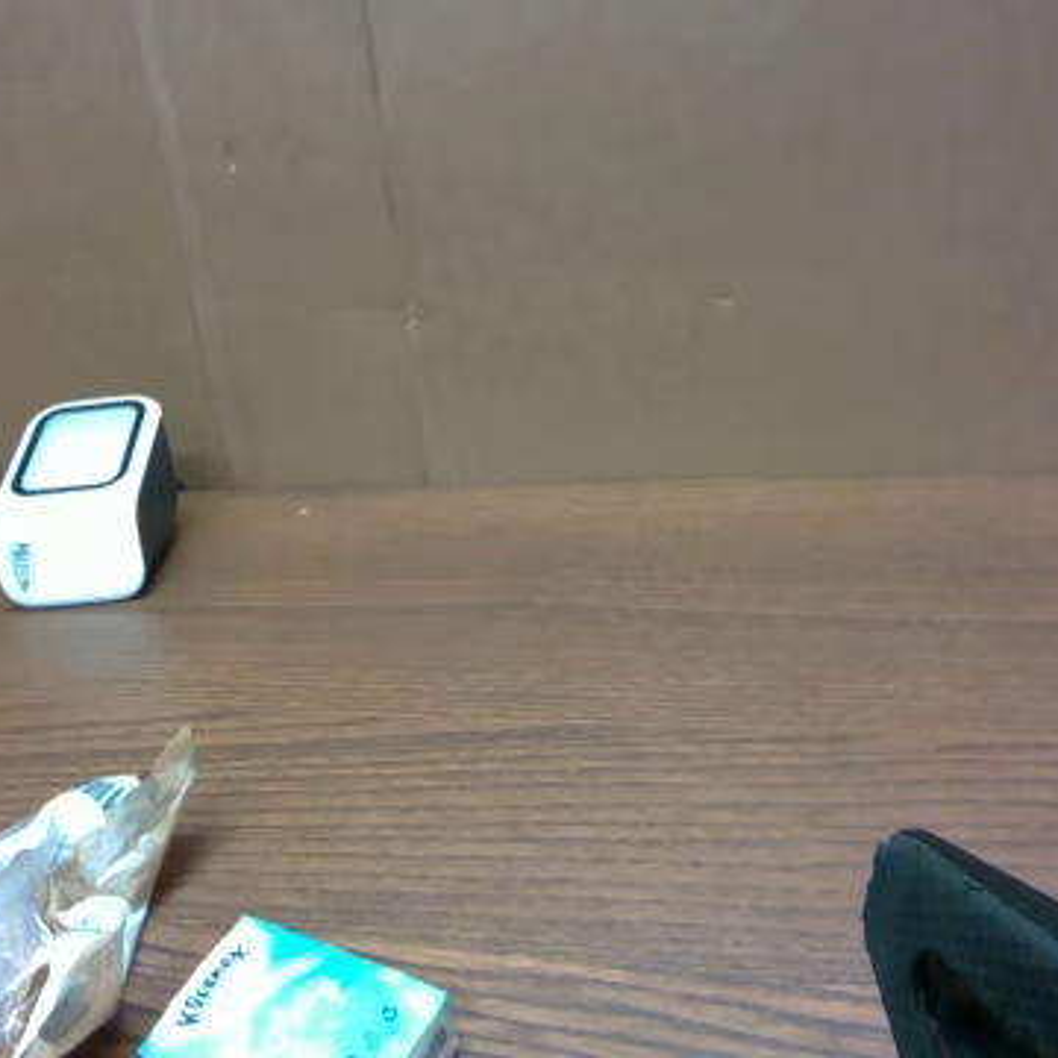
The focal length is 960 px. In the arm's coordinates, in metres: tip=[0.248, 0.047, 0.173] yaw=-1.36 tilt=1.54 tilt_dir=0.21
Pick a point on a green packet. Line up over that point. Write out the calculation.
Green packet: pixel (283, 997)
Going straight down, the gripper lands: below the picture
Offset right in the picture ~ -0.056 m
Offset up in the picture ~ 0.110 m
Picture right, in the arm's axes = (cos(yaw), sin(yaw)) = (cos(-1.36), sin(-1.36)) = (0.209, -0.978)
Picture up, in the arm's axes = (-sin(yaw), cos(yaw)) = (0.978, 0.209)
Move = offset right * picture right + offset up * picture up = -0.056 * (0.209, -0.978) + 0.110 * (0.978, 0.209) = (0.096, 0.078) m
Target = tip + move = (0.248, 0.047) + (0.096, 0.078) = (0.344, 0.125) m
Length of the move = sqrt(0.096**2 + 0.078**2) = 0.124 m
Lined up already (within 0.02 m)? 0.124 >= 0.02, so no
